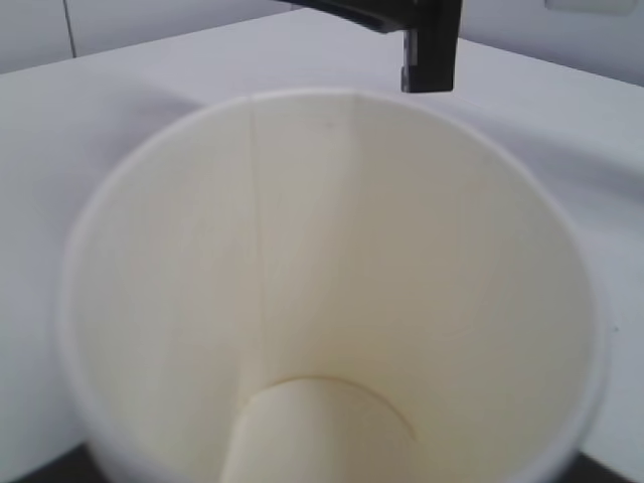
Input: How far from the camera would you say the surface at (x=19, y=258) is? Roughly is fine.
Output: ~8 inches
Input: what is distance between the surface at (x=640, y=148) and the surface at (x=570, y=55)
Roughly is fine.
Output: ~9 inches
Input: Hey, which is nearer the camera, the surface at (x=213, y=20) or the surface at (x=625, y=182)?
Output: The surface at (x=625, y=182)
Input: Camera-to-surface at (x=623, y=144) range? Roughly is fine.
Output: ~15 inches
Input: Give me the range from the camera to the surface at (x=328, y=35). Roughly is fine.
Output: ~22 inches
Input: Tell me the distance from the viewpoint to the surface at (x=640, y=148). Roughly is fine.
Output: ~15 inches
